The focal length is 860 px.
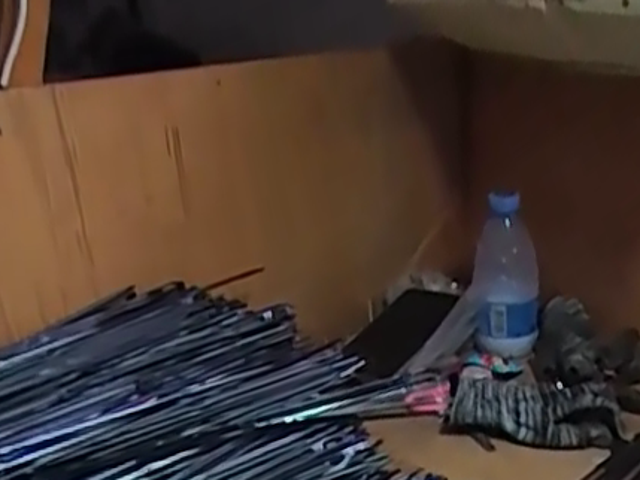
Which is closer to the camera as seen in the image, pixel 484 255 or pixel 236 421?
pixel 236 421

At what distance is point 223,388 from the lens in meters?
0.594

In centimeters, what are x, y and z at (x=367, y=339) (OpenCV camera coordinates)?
(4.6, 9.5, 82.1)

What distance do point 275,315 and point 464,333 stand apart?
208 millimetres

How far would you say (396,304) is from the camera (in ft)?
2.856

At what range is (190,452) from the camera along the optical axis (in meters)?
0.547

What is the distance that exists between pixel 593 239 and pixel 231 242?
34.9 centimetres

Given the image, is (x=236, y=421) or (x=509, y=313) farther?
(x=509, y=313)

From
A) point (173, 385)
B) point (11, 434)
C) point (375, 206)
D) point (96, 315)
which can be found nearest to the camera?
point (11, 434)

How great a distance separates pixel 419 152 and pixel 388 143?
0.158 feet

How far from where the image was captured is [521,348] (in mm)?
824

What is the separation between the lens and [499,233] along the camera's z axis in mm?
798

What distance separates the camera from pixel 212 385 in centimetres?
59.7

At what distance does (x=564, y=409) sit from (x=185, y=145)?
366 millimetres

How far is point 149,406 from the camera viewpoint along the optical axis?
570 millimetres

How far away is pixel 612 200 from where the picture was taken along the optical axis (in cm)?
78.7

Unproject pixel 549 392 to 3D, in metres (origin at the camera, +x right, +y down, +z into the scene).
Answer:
(0.188, 0.125, 0.698)

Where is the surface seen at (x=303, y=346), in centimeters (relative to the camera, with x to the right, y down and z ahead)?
(-1.2, 8.1, 65.5)

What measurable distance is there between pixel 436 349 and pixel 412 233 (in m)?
0.223

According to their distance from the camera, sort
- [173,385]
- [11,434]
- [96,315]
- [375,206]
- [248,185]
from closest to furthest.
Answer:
[11,434] < [173,385] < [96,315] < [248,185] < [375,206]

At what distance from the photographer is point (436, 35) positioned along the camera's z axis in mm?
820

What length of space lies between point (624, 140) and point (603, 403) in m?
0.223

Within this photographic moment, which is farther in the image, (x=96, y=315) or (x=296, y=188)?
(x=296, y=188)
